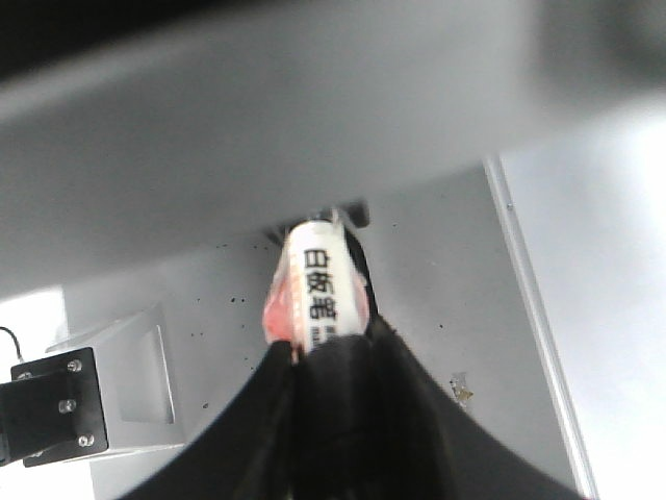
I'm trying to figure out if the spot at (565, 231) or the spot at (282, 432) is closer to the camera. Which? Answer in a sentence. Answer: The nearer one is the spot at (282, 432).
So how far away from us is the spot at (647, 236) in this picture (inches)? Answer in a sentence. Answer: It's about 11.6 inches away.
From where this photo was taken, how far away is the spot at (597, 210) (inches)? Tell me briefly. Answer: 12.7 inches.
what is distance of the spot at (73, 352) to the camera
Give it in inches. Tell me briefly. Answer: 14.3 inches, roughly.
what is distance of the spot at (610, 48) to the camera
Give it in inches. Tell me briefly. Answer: Approximately 6.4 inches.
